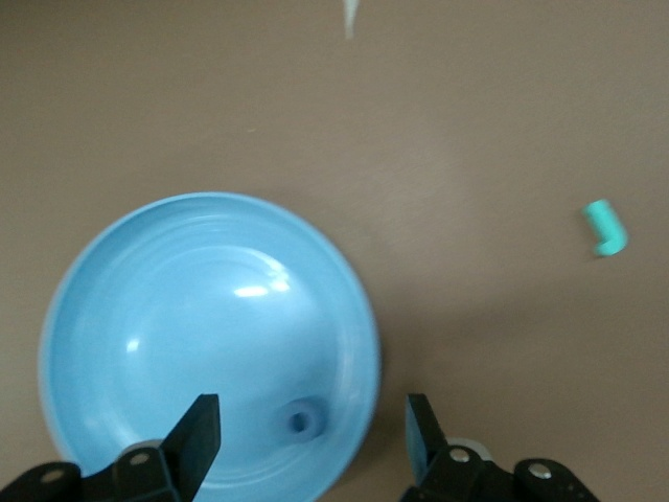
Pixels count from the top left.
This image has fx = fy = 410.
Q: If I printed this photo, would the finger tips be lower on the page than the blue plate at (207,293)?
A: yes
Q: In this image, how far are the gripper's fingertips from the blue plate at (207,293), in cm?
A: 12.2 cm
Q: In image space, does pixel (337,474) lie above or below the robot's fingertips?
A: below
